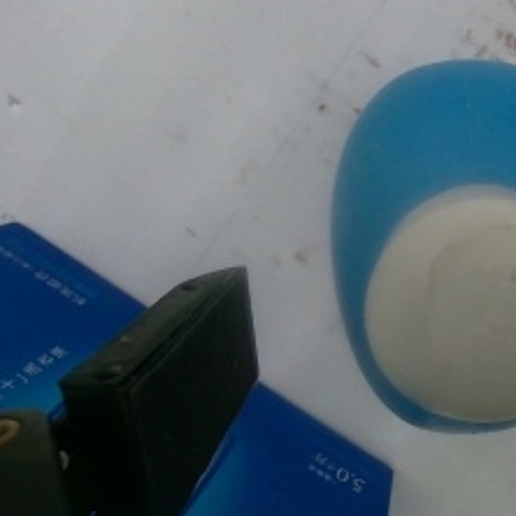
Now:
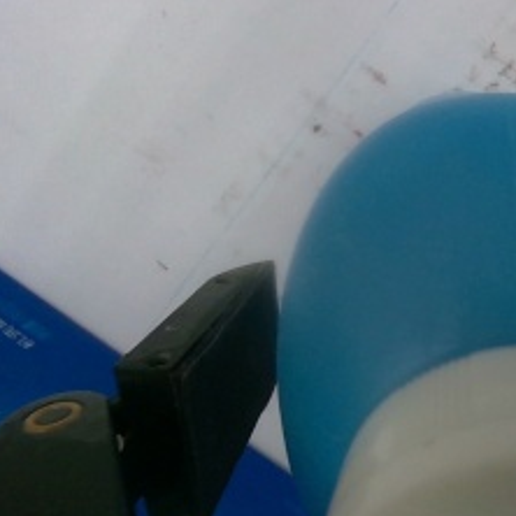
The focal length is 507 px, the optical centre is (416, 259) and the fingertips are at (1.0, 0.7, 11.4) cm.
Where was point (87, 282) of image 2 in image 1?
[124, 249]
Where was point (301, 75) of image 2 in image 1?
[306, 62]
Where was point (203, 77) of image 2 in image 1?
[222, 67]
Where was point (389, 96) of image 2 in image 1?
[383, 78]
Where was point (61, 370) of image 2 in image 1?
[109, 324]
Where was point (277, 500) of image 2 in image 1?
[294, 433]
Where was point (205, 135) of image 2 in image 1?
[226, 117]
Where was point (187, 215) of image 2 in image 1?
[211, 187]
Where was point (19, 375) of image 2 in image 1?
[77, 326]
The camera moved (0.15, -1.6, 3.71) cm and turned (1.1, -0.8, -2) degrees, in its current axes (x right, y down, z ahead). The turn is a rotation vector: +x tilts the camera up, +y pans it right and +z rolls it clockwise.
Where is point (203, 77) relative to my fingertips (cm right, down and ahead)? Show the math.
Match in image 1: (222, 67)
Lens distortion: small
Corrected for the turn = (222, 67) rotated by (-1.1, 0.8, 2) degrees = (238, 73)
Parallax in x = 238 - 203 = 35 px
Pixels from centre = 238 - 416 = -178 px
Depth = (focal length * move right - pixels from centre * move ahead) / parallax = (507 * 0.15 - (-178) * 3.71) / 35 = (76.05 - (-660.38)) / 35 = 736.43 / 35 = 21.0 cm
Right of the camera = (x - centre x) * depth / focal length = (203 - 416) * 21.0 / 507 = -8.8 cm
Down from the camera = (y - centre y) * depth / focal length = (77 - 259) * 21.0 / 507 = -7.5 cm
From the fingertips = (right, down, depth) - fingertips = (-8.8, -7.5, 21.0) - (1.0, 0.7, 11.4) = (-9.8, -8.2, 9.6) cm
Would closing now pinch that exact spot? no
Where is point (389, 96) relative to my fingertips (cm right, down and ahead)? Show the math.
Match in image 1: (383, 78)
Lens distortion: small
Corrected for the turn = (383, 78) rotated by (-1.1, 0.8, 2) degrees = (396, 88)
Parallax in y = 88 - 96 = -8 px, too small to triangulate
Depth by eye: about 20.2 cm
Right of the camera = (x - centre x) * depth / focal length = (389 - 416) * 20.2 / 507 = -1.1 cm
Down from the camera = (y - centre y) * depth / focal length = (96 - 259) * 20.2 / 507 = -6.5 cm
From the fingertips = (right, down, depth) - fingertips = (-1.1, -6.5, 20.2) - (1.0, 0.7, 11.4) = (-2.1, -7.2, 8.8) cm
Would closing now pinch that exact spot? no
